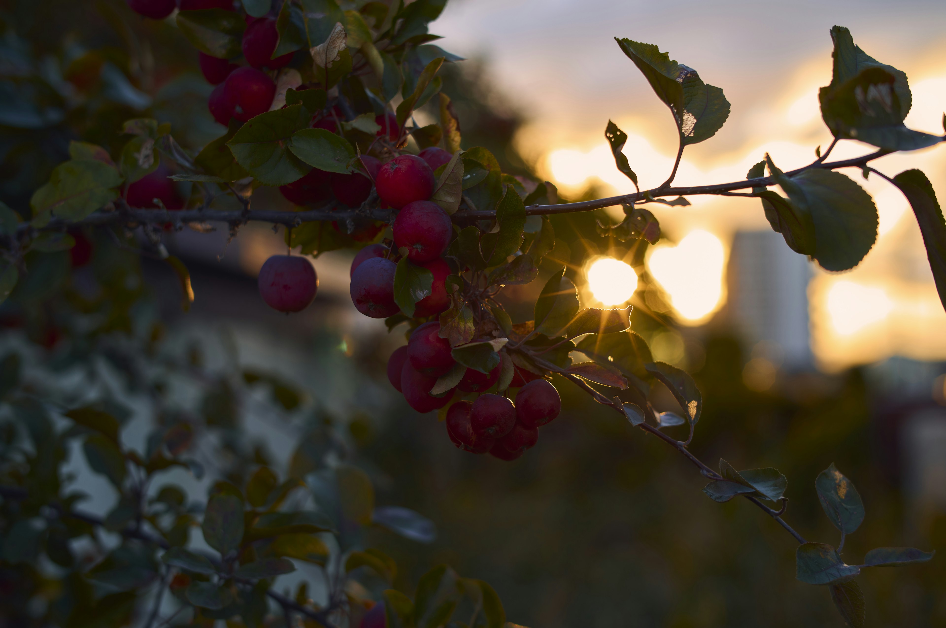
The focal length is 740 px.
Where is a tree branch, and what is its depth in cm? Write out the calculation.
Position in the image: (387, 216)
Edge pixels: (23, 229), (884, 149)
Span in pixels = √((884 - 23)² + (229 - 149)²) = 865 px
Actual span ≈ 37.5 cm
Depth = focal length · actual span / span in pixels = 740 · 37.5 / 865 = 32.1 cm
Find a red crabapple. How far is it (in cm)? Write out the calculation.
Position in the image: (375, 288)
Edge pixels: (373, 257), (377, 318)
Span in pixels = √((377 - 373)² + (318 - 257)²) = 61 px
Actual span ≈ 2.4 cm
Depth = focal length · actual span / span in pixels = 740 · 2.4 / 61 = 29.1 cm
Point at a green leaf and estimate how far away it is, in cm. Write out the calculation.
Position in the image: (868, 99)
Edge pixels: (831, 31), (906, 149)
Span in pixels = √((906 - 831)² + (149 - 31)²) = 140 px
Actual span ≈ 4.7 cm
Depth = focal length · actual span / span in pixels = 740 · 4.7 / 140 = 24.8 cm
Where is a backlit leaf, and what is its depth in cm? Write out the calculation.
Position in the image: (272, 146)
Edge pixels: (250, 173), (304, 107)
Span in pixels = √((304 - 250)² + (173 - 107)²) = 85 px
Actual span ≈ 3.5 cm
Depth = focal length · actual span / span in pixels = 740 · 3.5 / 85 = 30.5 cm
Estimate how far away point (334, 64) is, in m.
0.32
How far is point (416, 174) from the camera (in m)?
0.29
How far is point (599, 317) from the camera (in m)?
0.30
